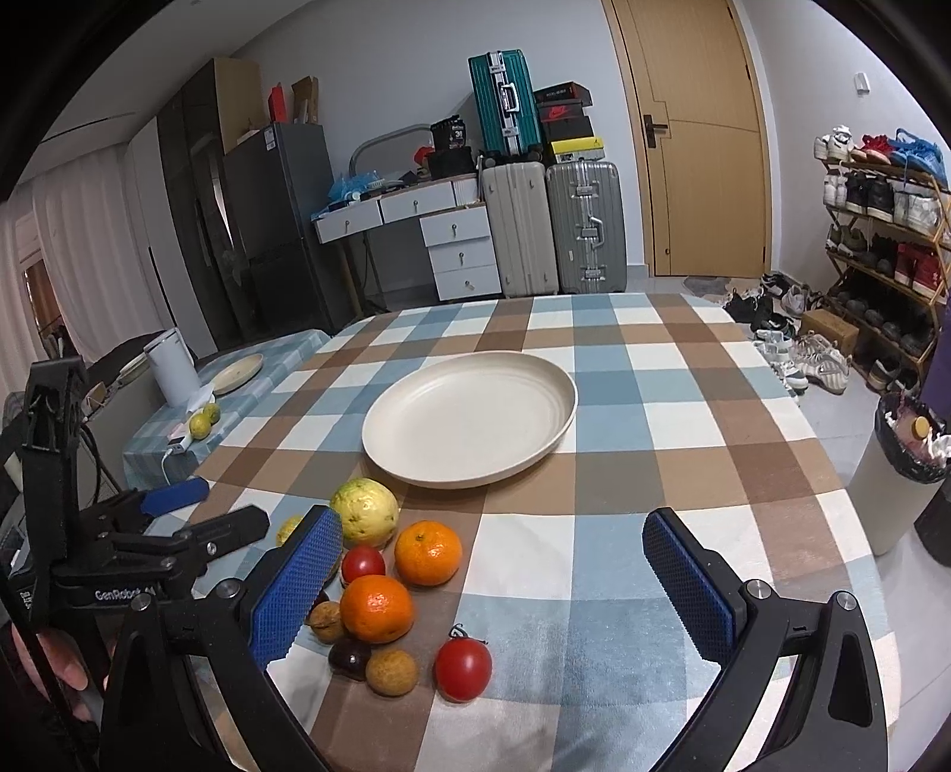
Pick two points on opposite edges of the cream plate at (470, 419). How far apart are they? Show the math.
True span ≈ 19.4 cm
Edge pixels: (366, 451), (575, 389)
Span in pixels = √((575 - 366)² + (451 - 389)²) = 218 px
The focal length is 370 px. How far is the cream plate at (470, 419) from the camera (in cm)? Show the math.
Depth = focal length · true span / span in pixels = 370 · 19.4 / 218 = 32.9 cm
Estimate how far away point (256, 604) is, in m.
0.060
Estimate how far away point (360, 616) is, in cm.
16.3
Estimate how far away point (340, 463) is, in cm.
33.1
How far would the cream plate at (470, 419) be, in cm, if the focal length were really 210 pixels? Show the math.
Depth = focal length · true span / span in pixels = 210 · 19.4 / 218 = 18.7 cm
